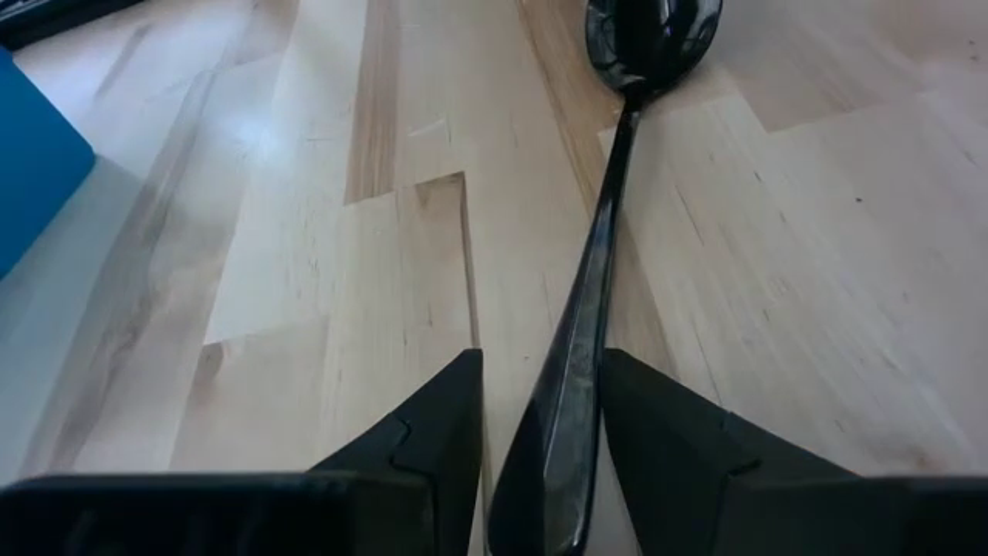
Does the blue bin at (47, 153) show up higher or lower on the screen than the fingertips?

Higher

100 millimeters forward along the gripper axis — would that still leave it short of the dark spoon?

No

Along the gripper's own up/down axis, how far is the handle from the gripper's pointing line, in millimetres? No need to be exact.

16 millimeters down

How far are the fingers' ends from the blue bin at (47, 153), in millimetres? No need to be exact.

Roughly 245 millimeters

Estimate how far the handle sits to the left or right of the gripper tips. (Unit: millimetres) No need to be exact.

1 millimeter to the left

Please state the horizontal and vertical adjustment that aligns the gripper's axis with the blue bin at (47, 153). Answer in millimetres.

208 millimeters to the left, 35 millimeters up

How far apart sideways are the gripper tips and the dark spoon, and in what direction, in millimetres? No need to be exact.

36 millimeters to the right

